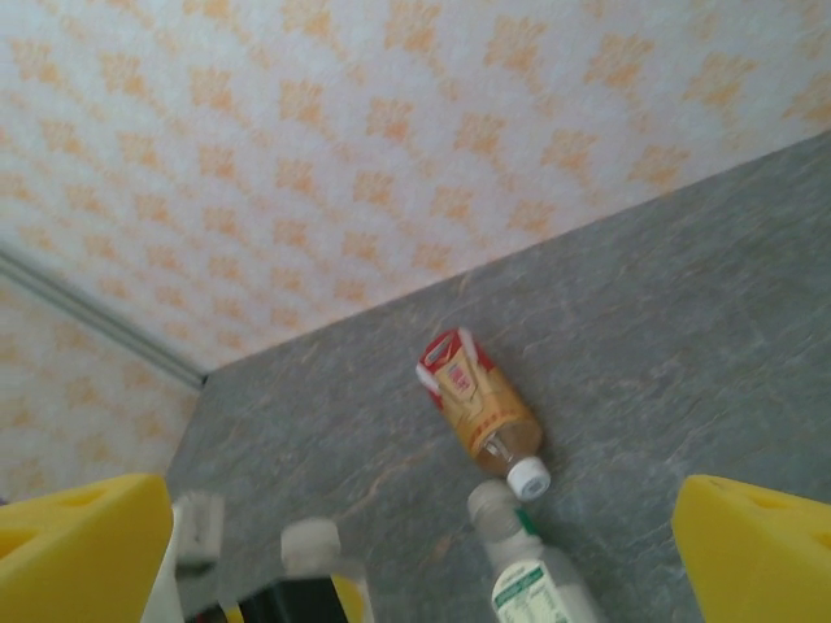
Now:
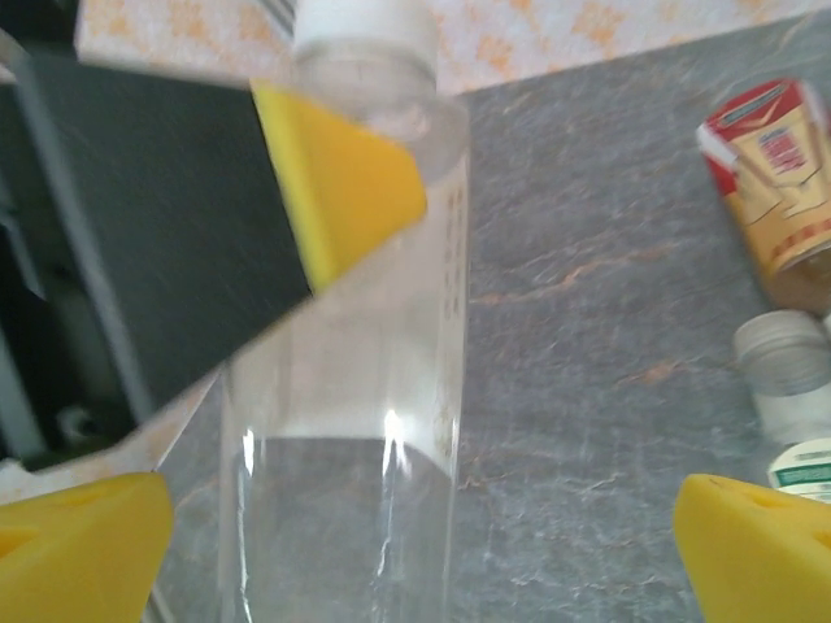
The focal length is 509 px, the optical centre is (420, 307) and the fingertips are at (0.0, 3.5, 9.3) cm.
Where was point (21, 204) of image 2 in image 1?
out of view
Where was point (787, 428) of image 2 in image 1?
[498, 565]
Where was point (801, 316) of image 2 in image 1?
[496, 482]
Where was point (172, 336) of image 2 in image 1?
out of view
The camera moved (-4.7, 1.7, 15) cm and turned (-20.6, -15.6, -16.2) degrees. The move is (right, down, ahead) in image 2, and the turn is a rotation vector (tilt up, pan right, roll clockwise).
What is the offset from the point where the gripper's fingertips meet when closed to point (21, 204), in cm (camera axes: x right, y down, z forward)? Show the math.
In image 1: out of view, so can't triangulate
Estimated depth ~ 8.2 cm
Right of the camera = (x - centre x) * depth / focal length = (21 - 420) * 8.2 / 509 = -6.4 cm
Down from the camera = (y - centre y) * depth / focal length = (204 - 307) * 8.2 / 509 = -1.7 cm
From the fingertips = (right, down, depth) - fingertips = (-6.4, -1.7, 8.2) - (0.0, 3.5, 9.3) = (-6.4, -5.2, -1.1) cm
Between the fingers? no
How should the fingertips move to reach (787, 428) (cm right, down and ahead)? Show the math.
In image 1: (498, 565)
Lens distortion: small
Without the rotation = (498, 565) rotated by (20.6, 15.6, 16.2) degrees = (582, 402)
Shift in x = 582 - 787 = -205 px
Pixels from centre = 582 - 420 = 162 px
Depth = (focal length * move right - pixels from centre * move ahead) / shift = (509 * (-4.7) - 162 * 15) / (-205) = (-2392.3 - 2430) / (-205) = -4822.3 / (-205) = 23.5 cm
Right of the camera ~ 17.2 cm
Down from the camera ~ 5.7 cm
From the fingertips = (right, down, depth) - fingertips = (17.2, 5.7, 23.5) - (0.0, 3.5, 9.3) = (17.2, 2.2, 14.2) cm
Between the fingers? no
